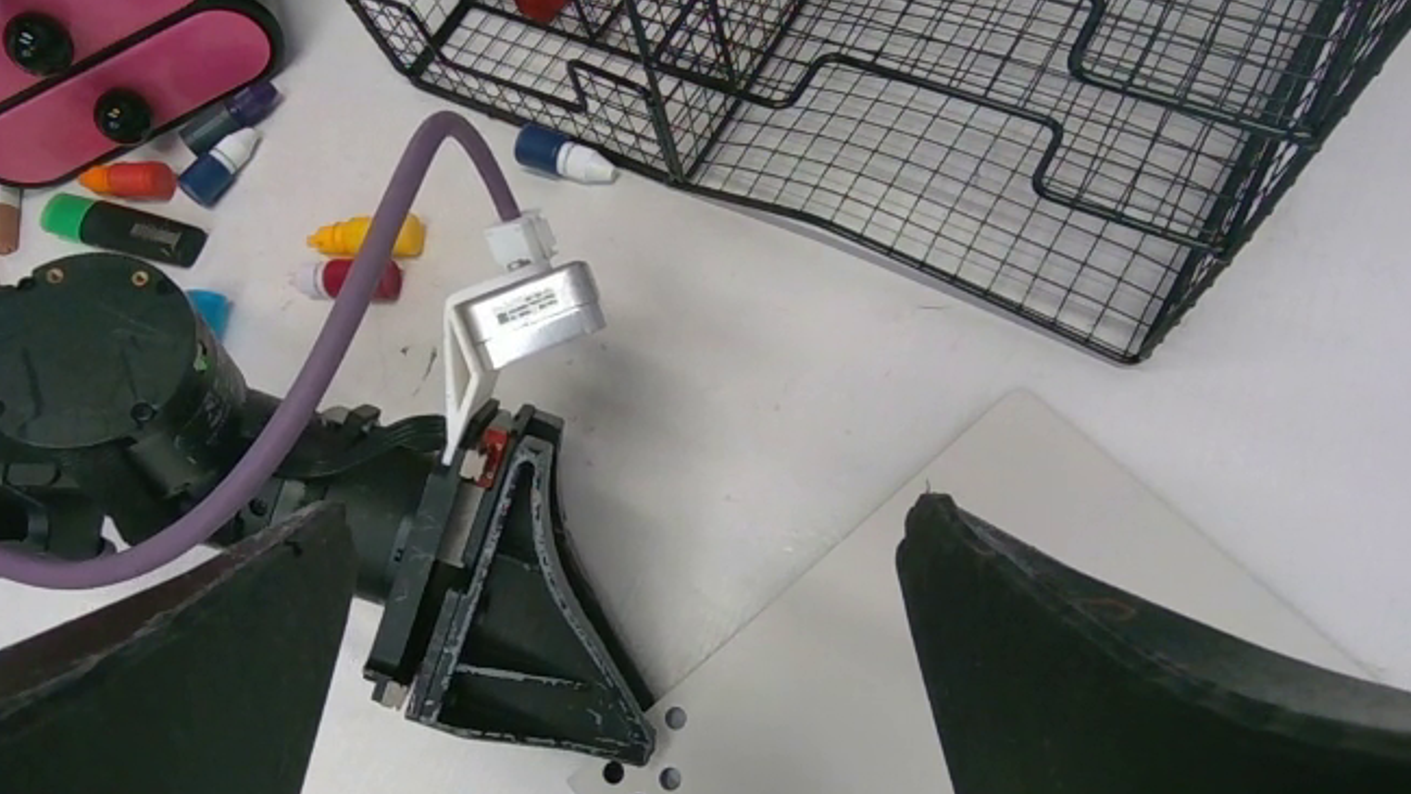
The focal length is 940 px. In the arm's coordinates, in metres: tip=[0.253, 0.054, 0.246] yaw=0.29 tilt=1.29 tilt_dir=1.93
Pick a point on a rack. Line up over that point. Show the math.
Rack: at (1020, 75)
Where the gripper would land: (778, 683)
Offset right in the picture ≈ 0.130 m
Offset up in the picture ≈ 0.270 m
Picture right, in the arm's axes = (cos(yaw), sin(yaw)) = (cos(0.29), sin(0.29)) = (0.958, 0.286)
Picture up, in the arm's axes = (-sin(yaw), cos(yaw)) = (-0.286, 0.958)
Move = offset right · picture right + offset up · picture up = 0.130 · (0.958, 0.286) + 0.270 · (-0.286, 0.958) = (0.047, 0.296) m
Goal = tip + move = (0.253, 0.054) + (0.047, 0.296) = (0.300, 0.350) m
Distance to move = √(0.047² + 0.296²) = 0.300 m
Already lined up (within 0.02 m)? 0.300 ≥ 0.02, so no
